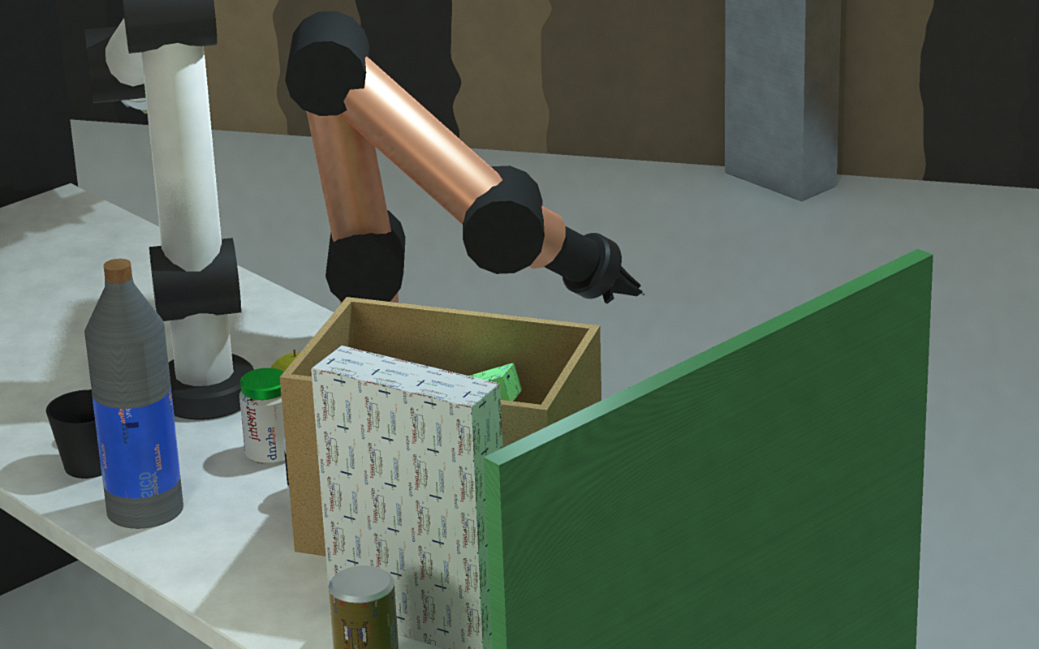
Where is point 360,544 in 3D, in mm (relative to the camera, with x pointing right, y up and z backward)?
(-165, -229, -2680)

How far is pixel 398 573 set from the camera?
2.67 m

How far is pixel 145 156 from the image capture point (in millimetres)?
5497

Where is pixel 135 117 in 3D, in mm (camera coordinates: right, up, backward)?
(-844, 455, -5656)

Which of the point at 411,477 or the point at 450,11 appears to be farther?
the point at 450,11

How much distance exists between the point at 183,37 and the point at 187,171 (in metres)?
0.17

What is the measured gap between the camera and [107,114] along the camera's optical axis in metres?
5.67

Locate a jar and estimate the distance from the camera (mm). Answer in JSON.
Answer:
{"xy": [262, 415], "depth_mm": 3004}

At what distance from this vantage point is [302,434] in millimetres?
2789

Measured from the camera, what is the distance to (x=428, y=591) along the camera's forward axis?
2.66 meters

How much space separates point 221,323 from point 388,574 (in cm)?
63.9

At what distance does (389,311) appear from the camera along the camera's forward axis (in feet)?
9.56

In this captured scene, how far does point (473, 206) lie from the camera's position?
3.00 metres

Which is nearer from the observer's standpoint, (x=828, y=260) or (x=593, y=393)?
(x=593, y=393)

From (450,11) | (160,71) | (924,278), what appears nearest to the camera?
(924,278)

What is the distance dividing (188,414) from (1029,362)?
1.91 meters

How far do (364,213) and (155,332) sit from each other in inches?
14.98

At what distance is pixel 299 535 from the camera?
2.85 meters

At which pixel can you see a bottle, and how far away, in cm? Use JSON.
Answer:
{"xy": [132, 404], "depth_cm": 284.7}
